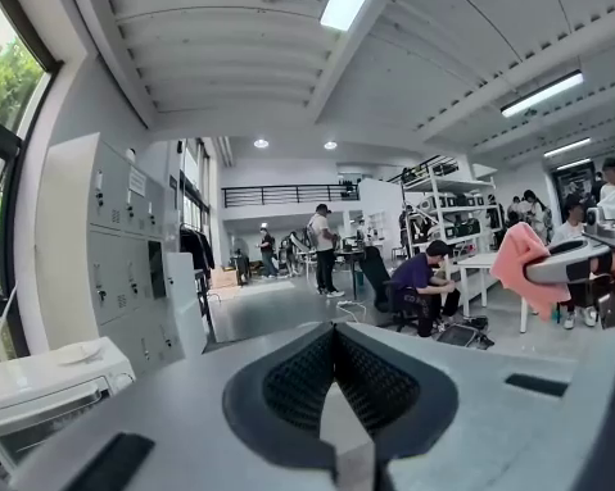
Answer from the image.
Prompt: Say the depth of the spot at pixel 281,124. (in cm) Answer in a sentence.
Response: From the lens, the spot at pixel 281,124 is about 198.8 cm away.

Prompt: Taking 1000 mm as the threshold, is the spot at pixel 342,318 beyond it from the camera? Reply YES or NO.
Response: YES.

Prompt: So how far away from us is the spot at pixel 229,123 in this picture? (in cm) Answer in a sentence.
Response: The distance between the lens and the spot at pixel 229,123 is 186.4 cm.

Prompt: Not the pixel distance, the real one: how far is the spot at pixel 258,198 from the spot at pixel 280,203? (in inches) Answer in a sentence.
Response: Measured point to point, the spot at pixel 258,198 and the spot at pixel 280,203 are 25.3 in apart.

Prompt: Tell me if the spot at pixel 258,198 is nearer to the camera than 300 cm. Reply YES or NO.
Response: NO.

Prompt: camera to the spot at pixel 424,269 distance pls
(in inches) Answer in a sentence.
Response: Seen from the camera, the spot at pixel 424,269 lies at a depth of 70.6 in.

